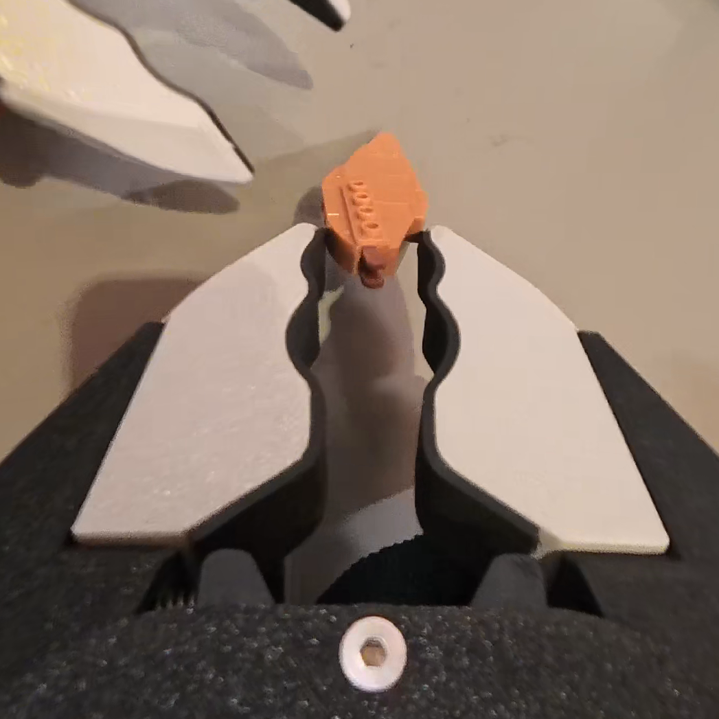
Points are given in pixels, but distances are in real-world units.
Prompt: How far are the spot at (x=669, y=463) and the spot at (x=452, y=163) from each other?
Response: Approximately 0.145 meters

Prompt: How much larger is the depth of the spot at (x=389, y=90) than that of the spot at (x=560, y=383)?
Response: Approximately 0.107 meters

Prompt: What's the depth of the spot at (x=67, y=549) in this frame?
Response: Approximately 0.067 meters

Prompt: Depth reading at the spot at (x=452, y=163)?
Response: Approximately 0.192 meters

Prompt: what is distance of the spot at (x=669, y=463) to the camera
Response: Approximately 0.075 meters

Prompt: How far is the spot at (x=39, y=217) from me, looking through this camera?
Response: Approximately 0.172 meters

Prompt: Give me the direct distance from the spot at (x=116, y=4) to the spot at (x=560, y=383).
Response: Approximately 0.204 meters

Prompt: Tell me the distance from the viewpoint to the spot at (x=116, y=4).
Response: Approximately 0.184 meters

